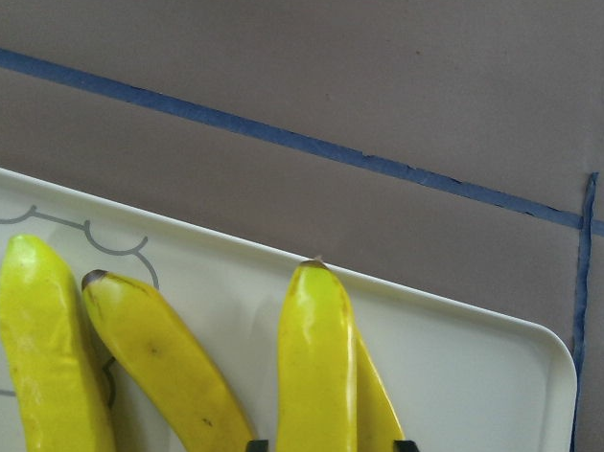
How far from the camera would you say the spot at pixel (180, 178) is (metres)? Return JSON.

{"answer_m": 0.241}

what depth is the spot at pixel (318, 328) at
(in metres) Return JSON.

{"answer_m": 0.186}

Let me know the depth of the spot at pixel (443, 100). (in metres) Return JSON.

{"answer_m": 0.289}

